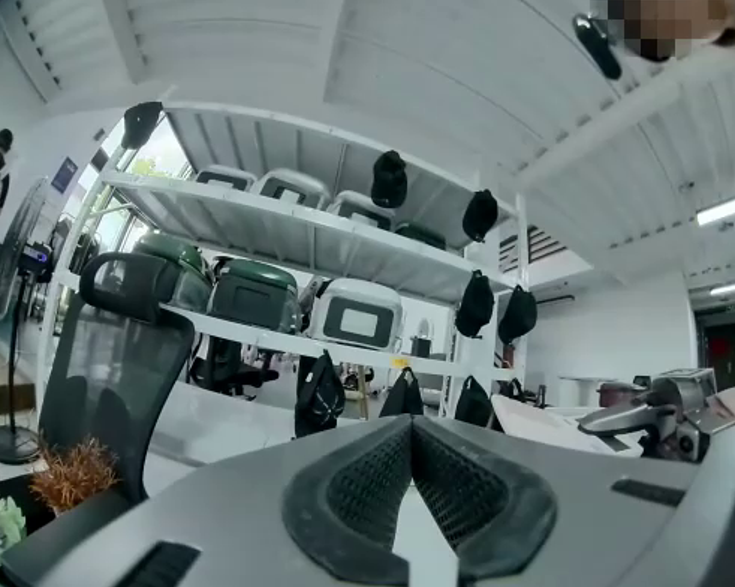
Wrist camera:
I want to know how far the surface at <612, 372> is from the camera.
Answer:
216.9 centimeters
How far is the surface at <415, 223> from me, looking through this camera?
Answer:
104.3 centimeters
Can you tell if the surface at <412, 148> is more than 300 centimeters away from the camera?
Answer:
nope
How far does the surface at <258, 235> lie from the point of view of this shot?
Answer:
102.0 centimeters
